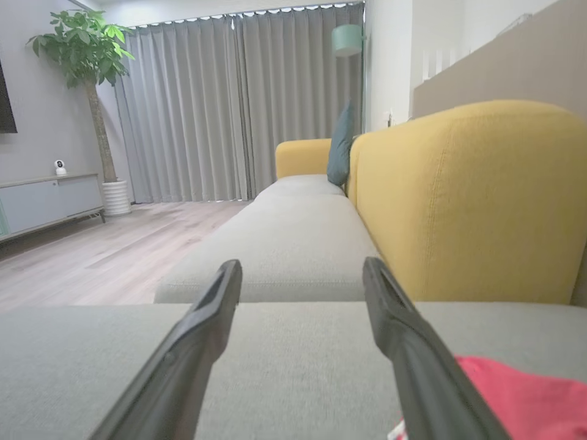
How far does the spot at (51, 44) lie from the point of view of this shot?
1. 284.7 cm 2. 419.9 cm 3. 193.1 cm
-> 1
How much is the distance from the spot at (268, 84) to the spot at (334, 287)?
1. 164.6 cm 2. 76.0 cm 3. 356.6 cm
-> 3
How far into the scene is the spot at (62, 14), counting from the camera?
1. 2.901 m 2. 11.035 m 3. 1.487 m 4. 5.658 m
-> 1
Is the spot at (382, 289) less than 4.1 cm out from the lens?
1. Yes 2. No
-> 2
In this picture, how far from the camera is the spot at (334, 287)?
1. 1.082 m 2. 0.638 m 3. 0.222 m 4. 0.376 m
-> 2
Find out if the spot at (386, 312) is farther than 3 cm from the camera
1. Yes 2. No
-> 1
